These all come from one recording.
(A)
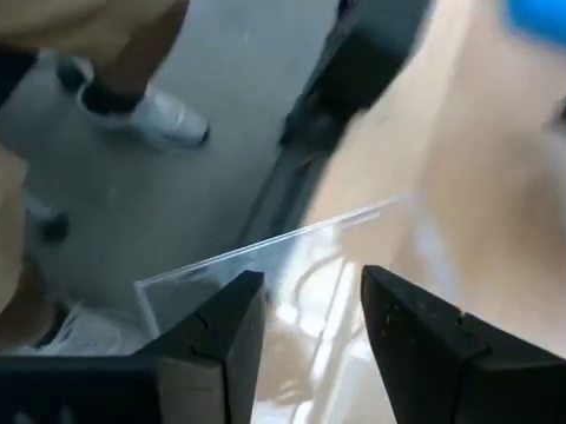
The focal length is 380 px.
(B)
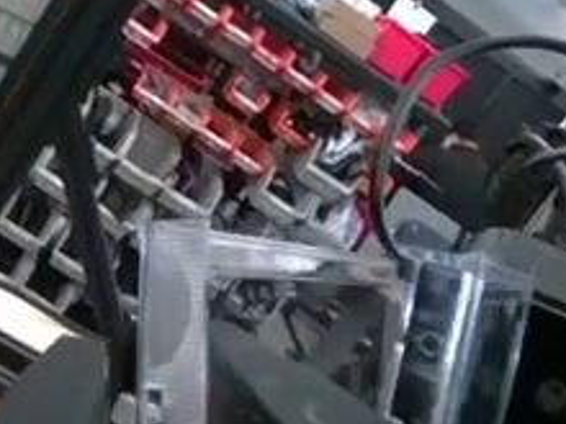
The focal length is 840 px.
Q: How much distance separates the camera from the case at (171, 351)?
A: 0.098 meters
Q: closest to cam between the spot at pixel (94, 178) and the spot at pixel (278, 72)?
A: The spot at pixel (94, 178)
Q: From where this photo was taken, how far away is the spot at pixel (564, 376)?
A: 0.226 meters
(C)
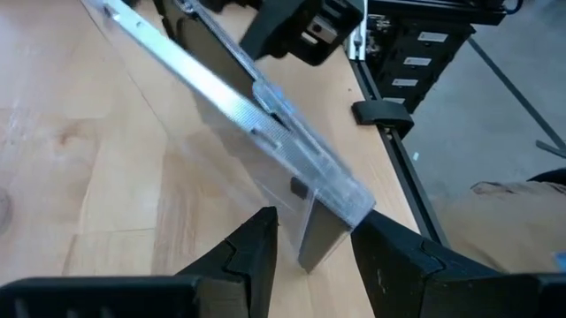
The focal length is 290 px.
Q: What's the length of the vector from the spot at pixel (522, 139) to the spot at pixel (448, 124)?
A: 0.446 meters
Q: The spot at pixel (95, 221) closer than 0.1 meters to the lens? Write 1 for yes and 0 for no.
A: 0
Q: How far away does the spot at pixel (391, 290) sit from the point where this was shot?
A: 0.073 meters
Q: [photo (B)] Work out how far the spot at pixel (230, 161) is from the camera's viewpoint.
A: 2.233 meters
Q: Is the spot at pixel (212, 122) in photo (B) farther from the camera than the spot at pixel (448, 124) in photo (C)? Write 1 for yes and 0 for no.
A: 1
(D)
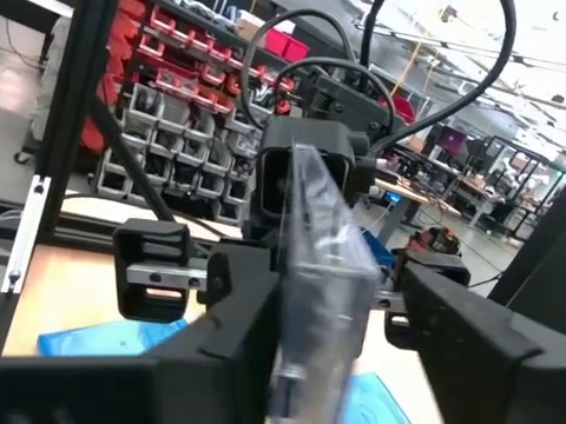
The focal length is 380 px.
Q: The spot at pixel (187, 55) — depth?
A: 2.024 meters
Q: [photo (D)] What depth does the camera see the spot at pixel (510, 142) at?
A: 4.641 meters
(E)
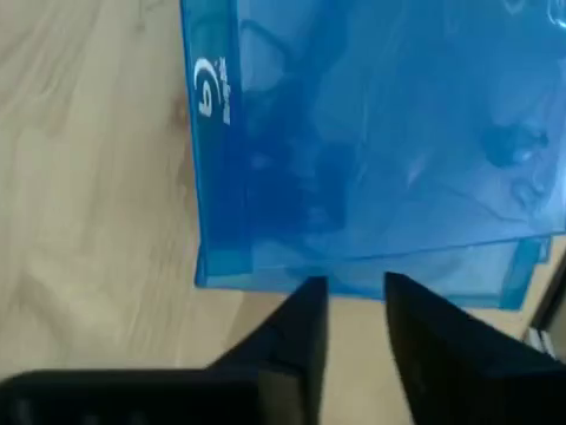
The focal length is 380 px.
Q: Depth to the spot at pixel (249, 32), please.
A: 0.142 meters
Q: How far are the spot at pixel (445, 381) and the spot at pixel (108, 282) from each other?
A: 0.158 meters
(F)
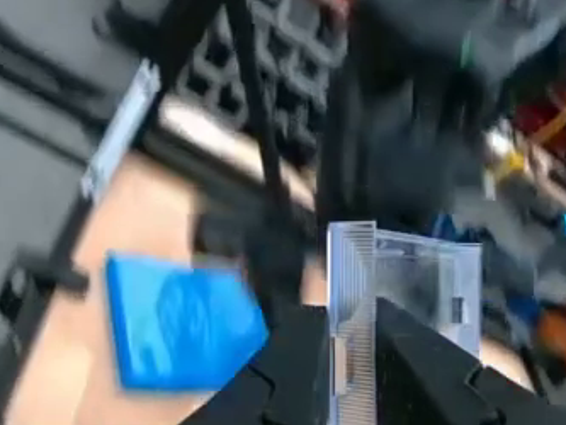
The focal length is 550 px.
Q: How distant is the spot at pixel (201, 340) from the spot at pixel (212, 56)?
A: 1.835 meters
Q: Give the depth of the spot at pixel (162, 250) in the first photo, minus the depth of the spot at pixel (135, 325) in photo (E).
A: 0.592 meters
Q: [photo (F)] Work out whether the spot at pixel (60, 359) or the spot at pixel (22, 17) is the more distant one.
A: The spot at pixel (22, 17)
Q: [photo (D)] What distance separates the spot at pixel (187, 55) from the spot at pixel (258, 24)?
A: 0.414 meters
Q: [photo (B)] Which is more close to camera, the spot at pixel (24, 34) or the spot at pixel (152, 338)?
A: The spot at pixel (152, 338)
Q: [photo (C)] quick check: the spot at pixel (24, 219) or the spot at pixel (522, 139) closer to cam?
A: The spot at pixel (24, 219)
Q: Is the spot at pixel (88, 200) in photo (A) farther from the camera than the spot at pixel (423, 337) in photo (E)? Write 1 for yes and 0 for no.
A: 1
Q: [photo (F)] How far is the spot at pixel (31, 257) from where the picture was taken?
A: 0.461 meters
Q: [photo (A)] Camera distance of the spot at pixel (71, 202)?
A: 0.753 meters
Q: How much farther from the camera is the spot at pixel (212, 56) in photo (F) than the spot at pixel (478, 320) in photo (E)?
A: 2.102 meters
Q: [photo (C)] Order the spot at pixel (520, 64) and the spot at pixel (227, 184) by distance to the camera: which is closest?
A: The spot at pixel (227, 184)
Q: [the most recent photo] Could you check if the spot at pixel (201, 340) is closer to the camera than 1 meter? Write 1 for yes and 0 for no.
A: 1
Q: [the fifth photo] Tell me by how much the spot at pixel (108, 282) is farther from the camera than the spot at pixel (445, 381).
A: 0.116 meters
